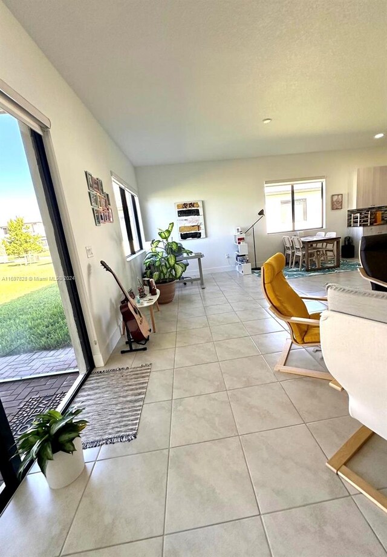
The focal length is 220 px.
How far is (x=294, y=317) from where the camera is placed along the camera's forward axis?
172 centimetres

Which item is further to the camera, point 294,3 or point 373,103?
point 373,103

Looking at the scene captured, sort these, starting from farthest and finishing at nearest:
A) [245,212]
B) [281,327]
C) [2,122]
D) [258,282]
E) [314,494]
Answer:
[245,212] → [258,282] → [281,327] → [2,122] → [314,494]

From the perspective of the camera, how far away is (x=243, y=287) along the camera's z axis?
4.48m

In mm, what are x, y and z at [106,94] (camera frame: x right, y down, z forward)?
(-958, -2033, 2469)

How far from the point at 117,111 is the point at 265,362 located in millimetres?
3410

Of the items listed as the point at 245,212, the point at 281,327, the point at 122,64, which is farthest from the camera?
the point at 245,212

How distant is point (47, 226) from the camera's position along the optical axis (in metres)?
1.87

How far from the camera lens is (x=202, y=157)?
5.25 m

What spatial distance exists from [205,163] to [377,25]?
392 cm

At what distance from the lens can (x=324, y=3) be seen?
168 cm

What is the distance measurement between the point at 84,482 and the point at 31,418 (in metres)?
0.75

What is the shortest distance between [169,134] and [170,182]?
184 cm

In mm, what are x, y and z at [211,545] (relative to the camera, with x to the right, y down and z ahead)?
(73, 1092, 917)

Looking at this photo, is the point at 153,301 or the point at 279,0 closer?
the point at 279,0

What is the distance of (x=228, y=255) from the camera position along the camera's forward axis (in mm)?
6090

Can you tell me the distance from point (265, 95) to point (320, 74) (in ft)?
2.00

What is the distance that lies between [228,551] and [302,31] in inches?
136

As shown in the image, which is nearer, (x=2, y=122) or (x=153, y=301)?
(x=2, y=122)

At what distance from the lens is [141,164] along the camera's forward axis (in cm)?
534

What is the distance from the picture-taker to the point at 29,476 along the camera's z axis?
1276mm

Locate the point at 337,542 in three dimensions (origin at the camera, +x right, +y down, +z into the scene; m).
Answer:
(0.57, 1.05, 0.89)

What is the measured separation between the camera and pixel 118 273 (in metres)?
3.22
